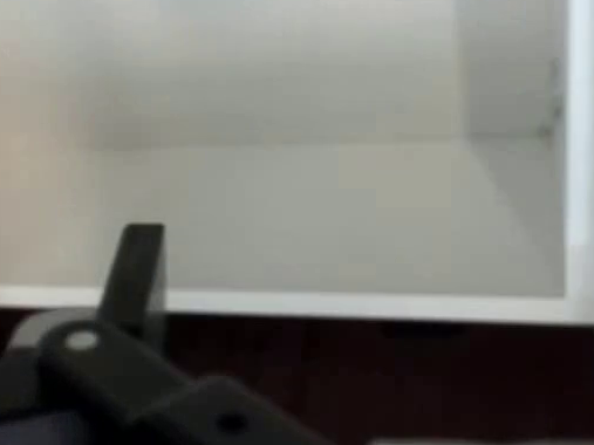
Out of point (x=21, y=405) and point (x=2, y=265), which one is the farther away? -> point (x=2, y=265)
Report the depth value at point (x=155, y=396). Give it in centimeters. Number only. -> 10.0
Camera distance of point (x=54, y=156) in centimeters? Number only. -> 40.9
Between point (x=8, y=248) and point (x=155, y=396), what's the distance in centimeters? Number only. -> 29.4
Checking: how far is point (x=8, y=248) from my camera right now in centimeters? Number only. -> 37.3
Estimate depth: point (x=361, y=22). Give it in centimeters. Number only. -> 33.3
